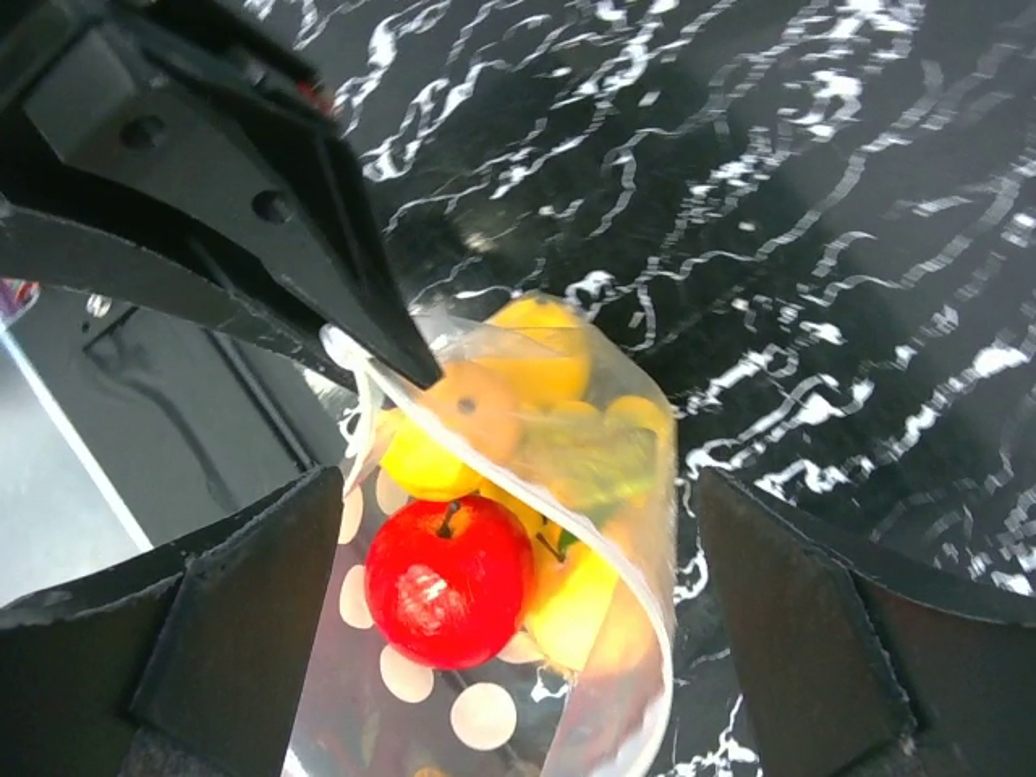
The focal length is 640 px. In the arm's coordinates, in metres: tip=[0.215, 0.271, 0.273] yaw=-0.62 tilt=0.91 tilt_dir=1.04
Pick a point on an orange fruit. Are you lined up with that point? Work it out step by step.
Orange fruit: pixel (478, 405)
Spot straight below the gripper: (535, 464)
Gap right in the image ≈ -0.021 m
Gap up in the image ≈ 0.019 m
Image right, in the arm's axes = (cos(yaw), sin(yaw)) = (cos(-0.62), sin(-0.62)) = (0.814, -0.581)
Image up, in the arm's axes = (-sin(yaw), cos(yaw)) = (0.581, 0.814)
Move = gap right * image right + gap up * image up = -0.021 * (0.814, -0.581) + 0.019 * (0.581, 0.814) = (-0.006, 0.028) m
Goal = tip + move = (0.215, 0.271) + (-0.006, 0.028) = (0.209, 0.299) m
Distance to move = sqrt((-0.006)^2 + 0.028^2) = 0.029 m
Lined up (within 0.02 m)? 0.029 >= 0.02, so no
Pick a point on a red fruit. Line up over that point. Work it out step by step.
Red fruit: pixel (449, 580)
Spot straight below the gripper: (535, 464)
Gap right in the image ≈ -0.044 m
Gap up in the image ≈ -0.055 m
Image right, in the arm's axes = (cos(yaw), sin(yaw)) = (cos(-0.62), sin(-0.62)) = (0.814, -0.581)
Image up, in the arm's axes = (-sin(yaw), cos(yaw)) = (0.581, 0.814)
Move = gap right * image right + gap up * image up = -0.044 * (0.814, -0.581) + (-0.055) * (0.581, 0.814) = (-0.068, -0.019) m
Goal = tip + move = (0.215, 0.271) + (-0.068, -0.019) = (0.147, 0.252) m
Distance to move = sqrt((-0.068)^2 + (-0.019)^2) = 0.071 m
Lined up to begin with (within 0.02 m)? 0.071 >= 0.02, so no
